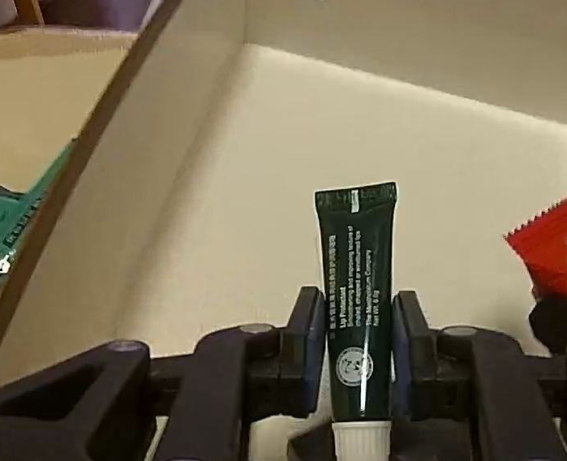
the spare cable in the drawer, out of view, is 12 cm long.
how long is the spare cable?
the spare cable is 12 cm long.

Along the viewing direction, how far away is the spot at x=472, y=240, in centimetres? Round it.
Approx. 32 centimetres.

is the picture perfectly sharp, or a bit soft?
it's a bit soft, with the small print hard to read in places.

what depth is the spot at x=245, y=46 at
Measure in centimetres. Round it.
Approx. 38 centimetres.

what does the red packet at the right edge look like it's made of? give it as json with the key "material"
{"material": "plastic film"}

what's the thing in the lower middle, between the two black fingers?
it's a dark green tube of lip protectant with a white cap.

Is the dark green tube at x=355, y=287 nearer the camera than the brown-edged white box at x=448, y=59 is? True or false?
True.

